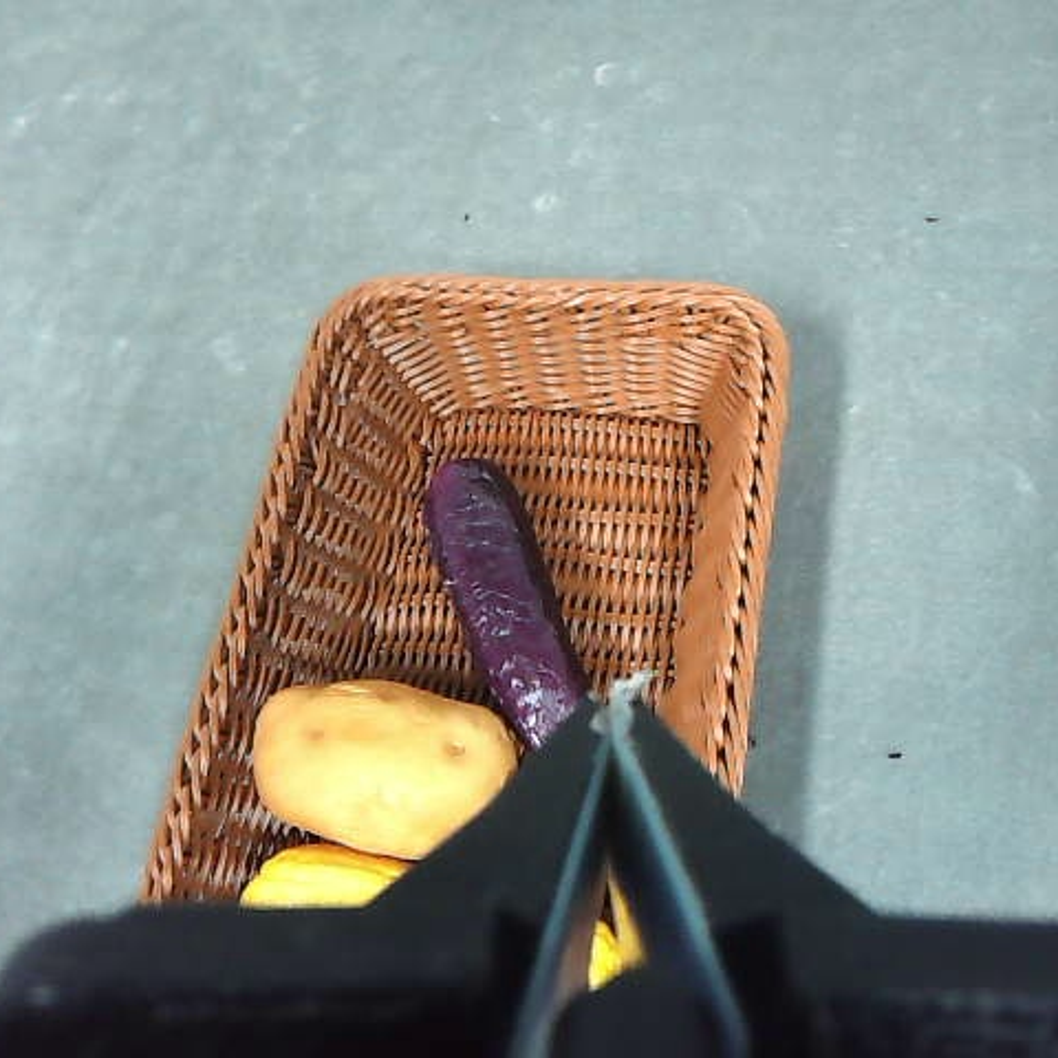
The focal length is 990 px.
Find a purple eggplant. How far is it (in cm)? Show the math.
Pixel: (501, 598)
Edges: (459, 617), (549, 583)
Size in pixels = √((549 − 459)² + (617 − 583)²) = 96 px
Actual size ≈ 3.6 cm
Distance from the camera = focal length × actual size / size in pixels = 990 × 3.6 / 96 = 37.1 cm
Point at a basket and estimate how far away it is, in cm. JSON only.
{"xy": [728, 441], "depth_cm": 38.4}
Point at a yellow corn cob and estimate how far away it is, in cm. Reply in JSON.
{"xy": [331, 880], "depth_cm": 32.8}
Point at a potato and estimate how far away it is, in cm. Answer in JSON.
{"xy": [382, 763], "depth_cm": 32.6}
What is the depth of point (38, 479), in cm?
47.8
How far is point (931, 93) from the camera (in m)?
0.483
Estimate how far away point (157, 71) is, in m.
0.577
